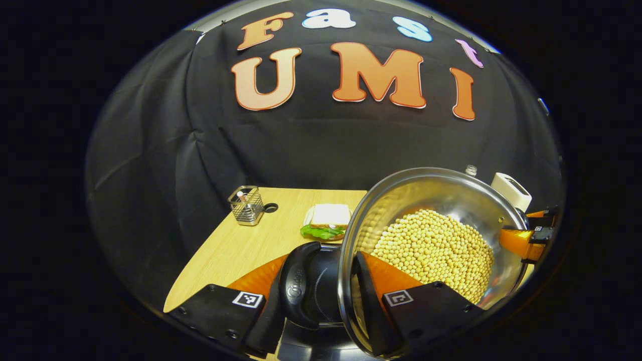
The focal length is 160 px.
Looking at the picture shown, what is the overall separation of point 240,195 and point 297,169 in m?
0.318

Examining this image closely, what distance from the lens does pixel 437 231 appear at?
0.169 metres

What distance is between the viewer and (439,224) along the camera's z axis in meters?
0.178

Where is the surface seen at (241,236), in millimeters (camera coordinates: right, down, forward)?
(-231, 185, 403)

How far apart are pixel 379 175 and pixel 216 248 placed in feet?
2.215

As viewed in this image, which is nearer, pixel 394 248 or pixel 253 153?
pixel 394 248

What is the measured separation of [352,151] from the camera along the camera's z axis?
0.616 m

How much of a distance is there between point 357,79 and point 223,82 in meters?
0.558

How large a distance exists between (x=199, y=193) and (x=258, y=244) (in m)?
0.454

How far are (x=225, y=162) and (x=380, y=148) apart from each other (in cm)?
70.1

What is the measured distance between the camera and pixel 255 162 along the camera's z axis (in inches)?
27.64

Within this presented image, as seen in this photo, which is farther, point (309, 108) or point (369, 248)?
point (309, 108)

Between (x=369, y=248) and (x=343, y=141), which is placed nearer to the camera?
(x=369, y=248)

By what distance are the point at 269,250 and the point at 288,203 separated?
0.752 ft

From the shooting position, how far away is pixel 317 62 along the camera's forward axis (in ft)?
1.379

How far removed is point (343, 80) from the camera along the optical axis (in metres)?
0.455

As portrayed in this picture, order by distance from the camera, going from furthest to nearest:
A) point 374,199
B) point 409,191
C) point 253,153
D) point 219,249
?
point 253,153, point 219,249, point 409,191, point 374,199

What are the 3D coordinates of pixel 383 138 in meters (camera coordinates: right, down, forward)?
(0.247, -0.189, 0.569)

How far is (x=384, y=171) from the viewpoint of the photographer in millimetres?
641

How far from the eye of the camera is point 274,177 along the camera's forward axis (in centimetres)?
73.4

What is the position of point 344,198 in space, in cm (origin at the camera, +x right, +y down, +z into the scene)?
(8.7, 7.4, 57.5)

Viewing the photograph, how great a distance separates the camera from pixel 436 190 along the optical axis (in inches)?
7.69

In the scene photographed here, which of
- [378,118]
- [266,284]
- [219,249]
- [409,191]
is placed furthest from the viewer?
[378,118]
